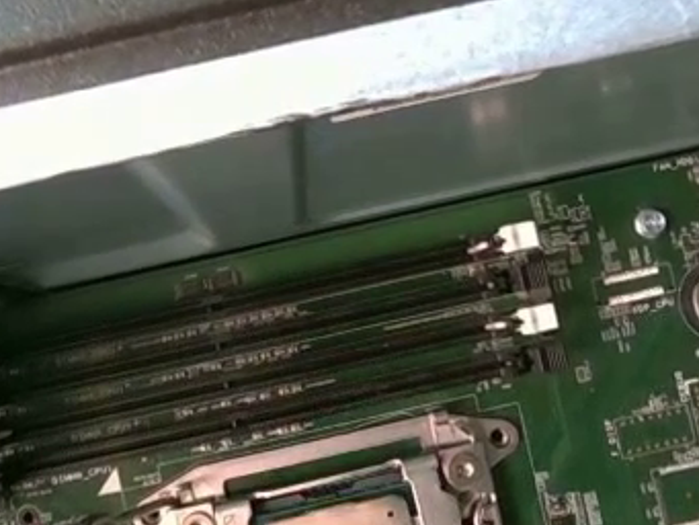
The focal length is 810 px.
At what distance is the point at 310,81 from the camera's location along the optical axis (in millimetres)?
69

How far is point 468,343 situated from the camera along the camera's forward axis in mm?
213

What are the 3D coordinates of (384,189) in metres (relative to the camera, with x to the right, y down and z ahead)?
(0.007, -0.016, 0.180)

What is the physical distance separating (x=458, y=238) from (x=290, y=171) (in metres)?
0.087

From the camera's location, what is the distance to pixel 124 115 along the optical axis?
68mm

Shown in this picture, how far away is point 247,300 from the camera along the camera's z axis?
0.701 feet

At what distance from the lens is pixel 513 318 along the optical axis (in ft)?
0.682

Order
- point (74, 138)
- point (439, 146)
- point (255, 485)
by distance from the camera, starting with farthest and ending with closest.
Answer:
1. point (255, 485)
2. point (439, 146)
3. point (74, 138)

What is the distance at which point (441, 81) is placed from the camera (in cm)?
6.9

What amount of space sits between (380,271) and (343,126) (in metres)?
0.099

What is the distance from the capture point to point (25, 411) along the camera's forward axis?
0.686ft

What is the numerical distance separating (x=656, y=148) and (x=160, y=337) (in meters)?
0.135

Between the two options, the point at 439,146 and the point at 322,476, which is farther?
the point at 322,476

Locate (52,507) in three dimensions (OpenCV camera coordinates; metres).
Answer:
(-0.079, 0.065, 0.207)

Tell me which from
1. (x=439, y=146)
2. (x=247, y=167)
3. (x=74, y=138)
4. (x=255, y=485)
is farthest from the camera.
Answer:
(x=255, y=485)

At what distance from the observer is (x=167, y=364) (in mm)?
212

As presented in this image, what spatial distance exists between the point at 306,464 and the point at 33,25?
0.162 m

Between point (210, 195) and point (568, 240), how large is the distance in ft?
0.369

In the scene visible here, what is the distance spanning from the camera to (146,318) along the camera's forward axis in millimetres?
213

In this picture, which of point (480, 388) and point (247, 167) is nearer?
point (247, 167)

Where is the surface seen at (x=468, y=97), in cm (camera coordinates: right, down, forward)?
(1.7, -2.4, 11.9)

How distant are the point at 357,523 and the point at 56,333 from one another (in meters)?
0.094
